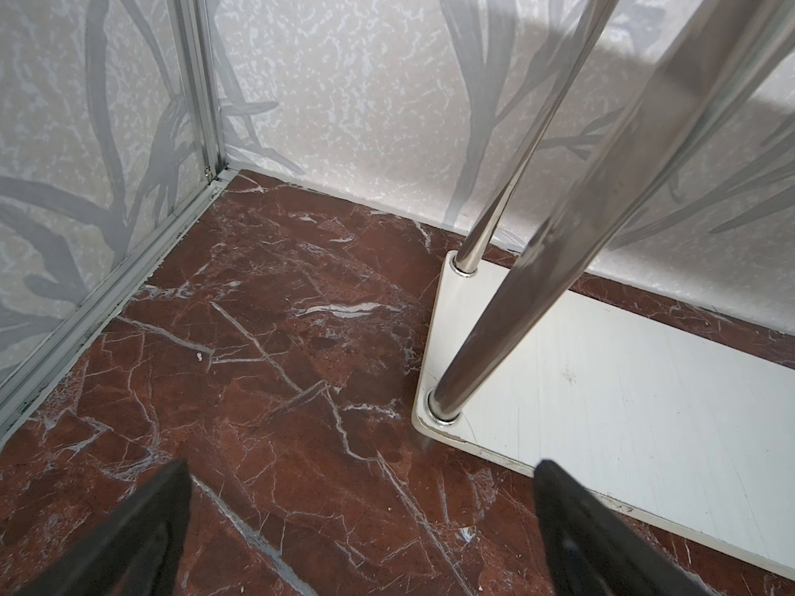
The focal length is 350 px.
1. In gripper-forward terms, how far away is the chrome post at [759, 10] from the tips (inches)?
1.6 inches
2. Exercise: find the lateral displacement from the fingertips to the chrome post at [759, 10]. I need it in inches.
Right: 3.8 inches
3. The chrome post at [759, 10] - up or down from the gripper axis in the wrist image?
Up
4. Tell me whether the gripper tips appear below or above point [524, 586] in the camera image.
Above
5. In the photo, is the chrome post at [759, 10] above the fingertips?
Yes
